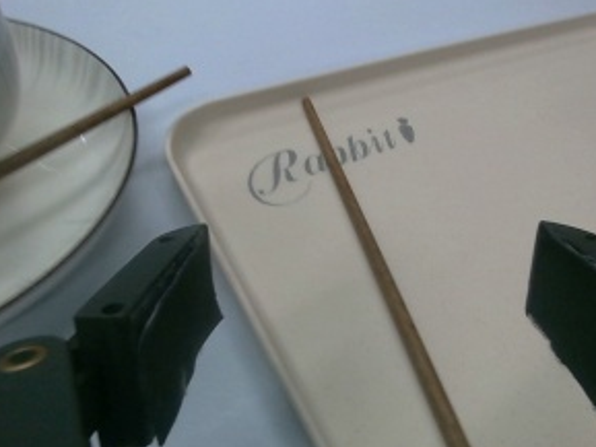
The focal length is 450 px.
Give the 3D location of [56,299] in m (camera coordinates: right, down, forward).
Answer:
(-0.088, 0.028, 0.170)

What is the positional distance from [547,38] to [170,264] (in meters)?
0.348

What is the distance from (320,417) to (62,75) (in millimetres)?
191

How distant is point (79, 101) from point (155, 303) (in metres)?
0.172

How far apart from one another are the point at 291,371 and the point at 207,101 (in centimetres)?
13.9

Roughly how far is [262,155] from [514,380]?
0.487ft

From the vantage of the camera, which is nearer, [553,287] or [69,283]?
[553,287]

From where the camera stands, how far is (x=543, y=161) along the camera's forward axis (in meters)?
0.241

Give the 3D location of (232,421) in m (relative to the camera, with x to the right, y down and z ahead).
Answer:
(-0.022, 0.066, 0.151)

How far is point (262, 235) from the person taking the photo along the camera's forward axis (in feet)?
0.638

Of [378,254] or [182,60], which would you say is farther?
[182,60]

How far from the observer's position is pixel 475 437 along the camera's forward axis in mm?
152

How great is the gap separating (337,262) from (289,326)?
0.035 meters

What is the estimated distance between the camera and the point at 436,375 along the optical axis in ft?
0.536

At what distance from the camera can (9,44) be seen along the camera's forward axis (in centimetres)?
16.0

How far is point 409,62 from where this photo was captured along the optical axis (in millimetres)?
274

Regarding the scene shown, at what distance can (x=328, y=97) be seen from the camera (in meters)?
0.254

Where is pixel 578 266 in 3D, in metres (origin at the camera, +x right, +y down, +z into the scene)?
(0.052, 0.008, 0.079)

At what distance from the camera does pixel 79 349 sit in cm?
6.8

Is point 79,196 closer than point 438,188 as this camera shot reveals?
Yes

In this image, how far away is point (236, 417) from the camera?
15.2 cm

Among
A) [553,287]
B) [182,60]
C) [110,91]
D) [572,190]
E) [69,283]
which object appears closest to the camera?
[553,287]

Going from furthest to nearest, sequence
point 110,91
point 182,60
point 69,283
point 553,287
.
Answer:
1. point 182,60
2. point 110,91
3. point 69,283
4. point 553,287
